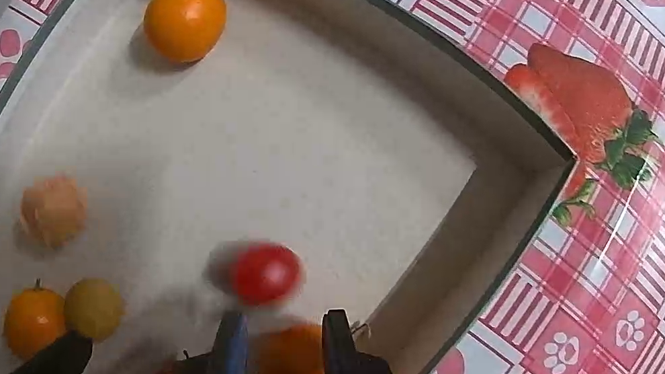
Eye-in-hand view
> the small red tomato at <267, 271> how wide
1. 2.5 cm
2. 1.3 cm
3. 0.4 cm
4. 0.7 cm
1
